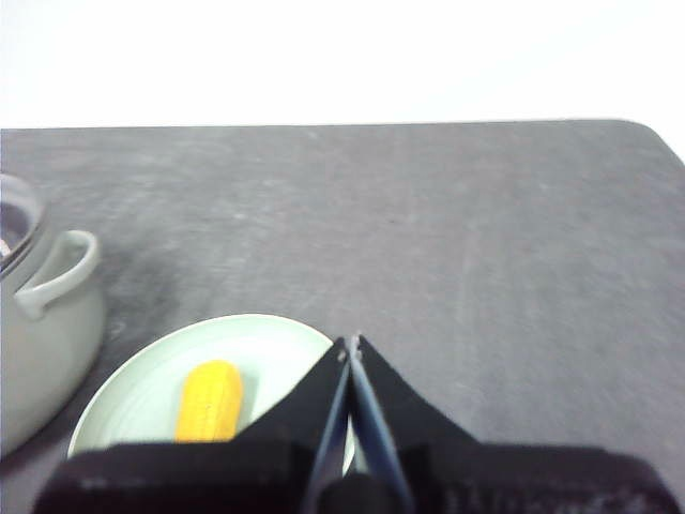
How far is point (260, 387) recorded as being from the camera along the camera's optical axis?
15.16 inches

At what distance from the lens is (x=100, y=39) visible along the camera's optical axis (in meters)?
0.753

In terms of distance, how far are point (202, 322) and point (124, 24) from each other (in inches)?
22.19

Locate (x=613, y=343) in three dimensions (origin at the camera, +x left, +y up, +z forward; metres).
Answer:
(-0.219, -0.073, 0.405)

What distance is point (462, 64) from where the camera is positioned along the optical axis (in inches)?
28.53

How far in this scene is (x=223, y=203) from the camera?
0.619m

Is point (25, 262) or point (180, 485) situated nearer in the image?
point (180, 485)

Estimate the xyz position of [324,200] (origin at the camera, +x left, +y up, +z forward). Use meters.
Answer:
(0.034, 0.070, 0.613)

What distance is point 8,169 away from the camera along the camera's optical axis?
727 millimetres

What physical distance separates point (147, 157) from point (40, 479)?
0.512 m

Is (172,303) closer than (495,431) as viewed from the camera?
No

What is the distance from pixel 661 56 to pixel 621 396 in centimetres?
55.9

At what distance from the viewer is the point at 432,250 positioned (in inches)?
20.43

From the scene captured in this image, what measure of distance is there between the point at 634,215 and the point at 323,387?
55.8 centimetres

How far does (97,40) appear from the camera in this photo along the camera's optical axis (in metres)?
0.753

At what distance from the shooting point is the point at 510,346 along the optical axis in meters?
0.409

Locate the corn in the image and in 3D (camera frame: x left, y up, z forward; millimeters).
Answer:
[210, 399], at (97, -100, 334)

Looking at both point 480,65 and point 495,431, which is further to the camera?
point 480,65
